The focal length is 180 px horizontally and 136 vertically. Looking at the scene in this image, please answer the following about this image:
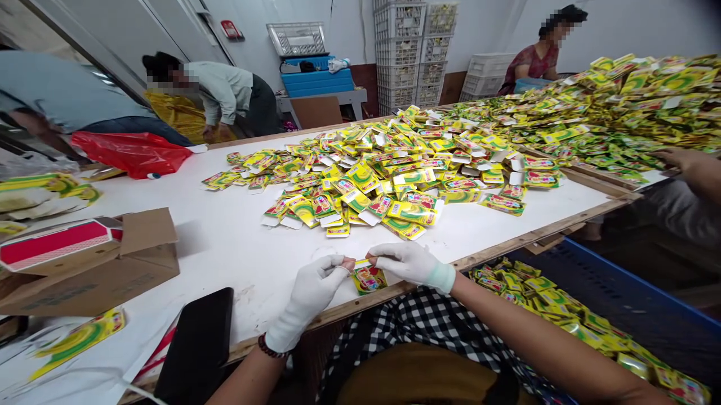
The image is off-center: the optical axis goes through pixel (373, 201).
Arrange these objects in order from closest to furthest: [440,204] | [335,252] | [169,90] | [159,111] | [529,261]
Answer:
[335,252] → [440,204] → [529,261] → [169,90] → [159,111]

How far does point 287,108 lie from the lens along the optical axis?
2297 mm

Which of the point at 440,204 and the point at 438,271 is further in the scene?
the point at 440,204

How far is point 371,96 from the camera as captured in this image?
2.788 meters

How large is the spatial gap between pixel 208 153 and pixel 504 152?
133.0 centimetres

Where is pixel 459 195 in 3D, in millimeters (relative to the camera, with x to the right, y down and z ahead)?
(241, -21, 502)

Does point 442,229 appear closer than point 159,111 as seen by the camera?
Yes

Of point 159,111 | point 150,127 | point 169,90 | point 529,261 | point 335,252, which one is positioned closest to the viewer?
point 335,252

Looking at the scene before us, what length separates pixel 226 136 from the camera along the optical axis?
5.863 feet

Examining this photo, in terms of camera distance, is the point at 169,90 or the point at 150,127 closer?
the point at 150,127

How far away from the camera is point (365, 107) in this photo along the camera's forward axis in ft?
9.676

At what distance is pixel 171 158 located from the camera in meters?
0.830

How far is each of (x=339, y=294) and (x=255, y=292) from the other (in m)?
0.176

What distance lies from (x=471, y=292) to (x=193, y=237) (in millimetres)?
684

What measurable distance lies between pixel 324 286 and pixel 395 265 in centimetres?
10.9

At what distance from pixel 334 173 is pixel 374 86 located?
2950 mm

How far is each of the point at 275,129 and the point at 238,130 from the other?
28.67 inches

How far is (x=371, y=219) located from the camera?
445 mm

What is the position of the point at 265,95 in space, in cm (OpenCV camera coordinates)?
(-96.1, -124.3, 158.1)

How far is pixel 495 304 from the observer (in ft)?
0.774

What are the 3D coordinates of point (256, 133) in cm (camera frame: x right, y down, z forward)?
(-120.2, -92.1, 183.1)

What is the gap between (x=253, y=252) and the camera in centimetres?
44.0

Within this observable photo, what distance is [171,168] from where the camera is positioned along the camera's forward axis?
0.791 meters
